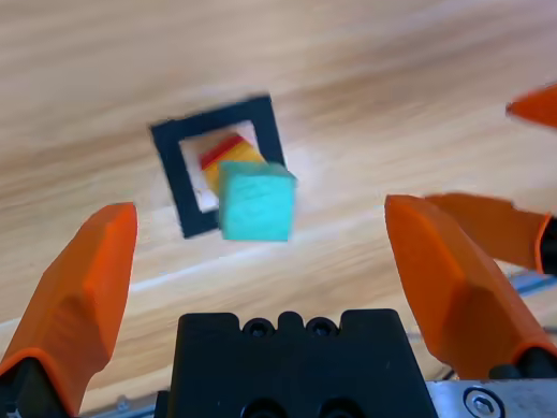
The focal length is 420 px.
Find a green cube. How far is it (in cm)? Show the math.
Position in the image: (255, 190)
Edge pixels: (257, 162), (257, 240)
Apparent size = 240 − 162 = 78 px
True size ≈ 4.7 cm
Depth = focal length × true size / apparent size = 420 × 4.7 / 78 = 25.3 cm
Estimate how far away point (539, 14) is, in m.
0.366
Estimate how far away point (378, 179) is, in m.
0.383
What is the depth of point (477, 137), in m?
0.386
